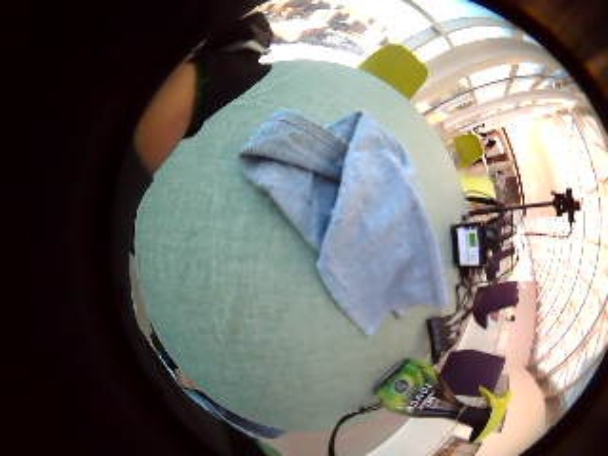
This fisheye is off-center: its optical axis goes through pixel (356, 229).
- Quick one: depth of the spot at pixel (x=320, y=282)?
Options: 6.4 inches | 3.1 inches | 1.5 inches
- 6.4 inches
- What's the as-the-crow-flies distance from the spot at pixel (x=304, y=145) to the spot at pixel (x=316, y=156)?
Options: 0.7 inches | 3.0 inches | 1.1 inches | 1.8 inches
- 0.7 inches
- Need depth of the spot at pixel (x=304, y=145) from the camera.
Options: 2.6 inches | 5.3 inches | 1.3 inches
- 5.3 inches
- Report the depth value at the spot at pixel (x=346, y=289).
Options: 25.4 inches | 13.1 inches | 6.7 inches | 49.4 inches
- 6.7 inches
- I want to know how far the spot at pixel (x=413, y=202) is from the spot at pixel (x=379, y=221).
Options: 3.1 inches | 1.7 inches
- 1.7 inches
